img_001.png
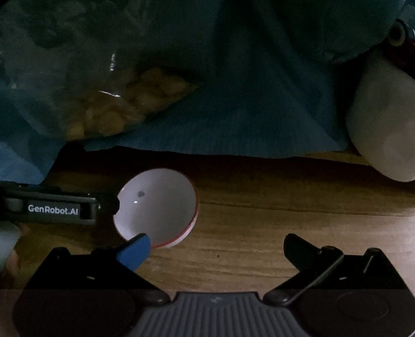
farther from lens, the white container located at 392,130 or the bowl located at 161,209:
the bowl
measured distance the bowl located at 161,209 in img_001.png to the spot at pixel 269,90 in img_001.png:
158 mm
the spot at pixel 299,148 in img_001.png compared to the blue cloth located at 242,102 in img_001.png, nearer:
the spot at pixel 299,148 in img_001.png
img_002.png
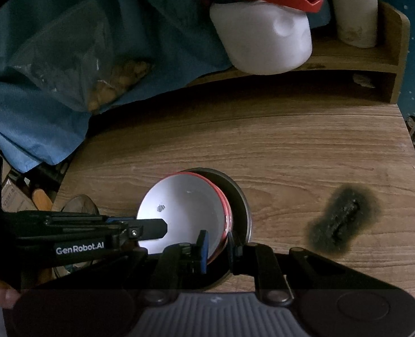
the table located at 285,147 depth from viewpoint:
241 mm
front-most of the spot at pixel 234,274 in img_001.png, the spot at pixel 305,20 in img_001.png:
the spot at pixel 305,20 in img_001.png
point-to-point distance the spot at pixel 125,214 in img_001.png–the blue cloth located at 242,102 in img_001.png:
162 mm
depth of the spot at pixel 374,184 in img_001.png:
209 mm
